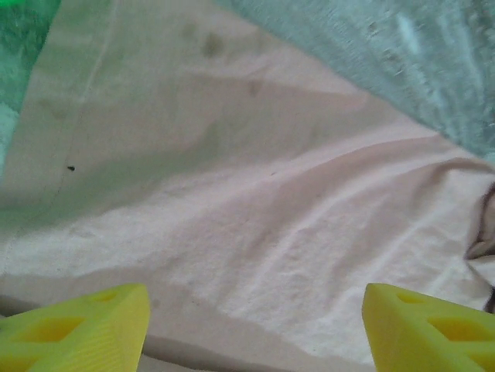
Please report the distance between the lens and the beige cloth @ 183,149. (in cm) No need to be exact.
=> 18 cm.
